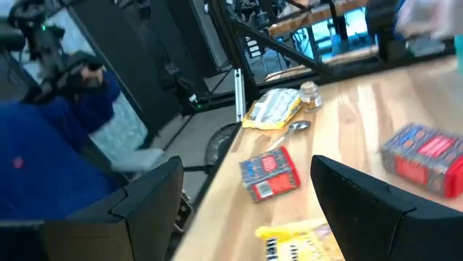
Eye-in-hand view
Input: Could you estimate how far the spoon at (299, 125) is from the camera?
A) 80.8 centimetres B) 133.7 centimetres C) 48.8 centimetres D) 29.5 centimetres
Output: C
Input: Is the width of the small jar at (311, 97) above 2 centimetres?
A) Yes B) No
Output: A
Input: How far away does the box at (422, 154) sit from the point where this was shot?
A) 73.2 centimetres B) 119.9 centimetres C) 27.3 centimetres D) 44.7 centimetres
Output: C
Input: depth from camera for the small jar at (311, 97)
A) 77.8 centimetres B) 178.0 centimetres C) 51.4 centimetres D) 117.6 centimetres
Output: C
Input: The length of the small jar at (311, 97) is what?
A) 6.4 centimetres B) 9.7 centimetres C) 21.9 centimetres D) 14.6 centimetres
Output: A
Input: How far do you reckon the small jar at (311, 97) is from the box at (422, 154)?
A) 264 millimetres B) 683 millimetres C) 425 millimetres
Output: A
